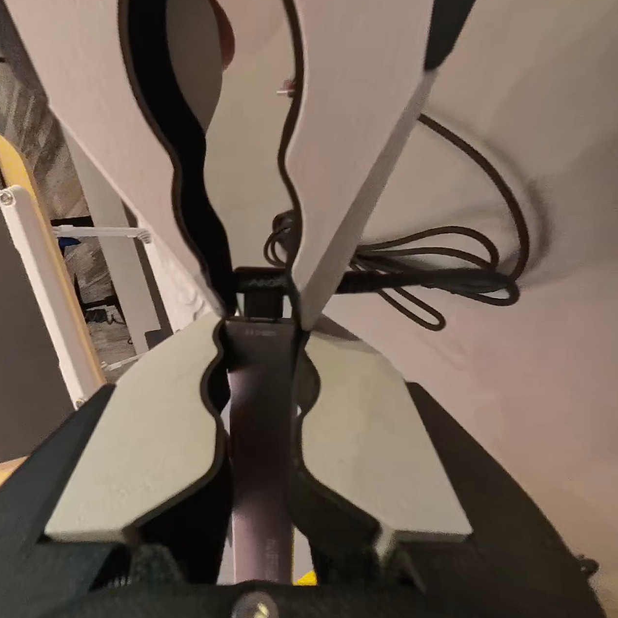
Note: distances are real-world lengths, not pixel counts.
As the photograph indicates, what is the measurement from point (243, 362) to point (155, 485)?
0.166 feet

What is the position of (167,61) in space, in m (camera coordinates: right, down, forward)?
(-0.028, -0.047, 0.078)

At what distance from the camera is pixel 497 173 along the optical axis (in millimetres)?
232

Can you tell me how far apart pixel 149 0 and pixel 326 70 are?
33 millimetres

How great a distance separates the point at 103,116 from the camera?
0.071m

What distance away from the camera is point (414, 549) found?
0.060 meters

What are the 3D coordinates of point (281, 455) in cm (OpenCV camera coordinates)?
(-0.9, 4.5, 11.6)

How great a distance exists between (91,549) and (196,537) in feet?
0.064

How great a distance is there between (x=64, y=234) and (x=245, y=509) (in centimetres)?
37.5

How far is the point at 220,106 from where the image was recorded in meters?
0.370

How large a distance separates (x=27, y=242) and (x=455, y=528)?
0.378m

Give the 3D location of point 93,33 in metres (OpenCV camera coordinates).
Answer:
(-0.035, -0.044, 0.064)

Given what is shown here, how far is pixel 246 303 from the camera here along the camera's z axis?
0.110 meters

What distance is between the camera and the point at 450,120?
0.248 m

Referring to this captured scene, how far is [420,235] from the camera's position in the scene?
26.7 cm

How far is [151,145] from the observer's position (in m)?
0.074

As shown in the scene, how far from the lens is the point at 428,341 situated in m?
0.289

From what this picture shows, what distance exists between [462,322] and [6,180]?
0.395 metres
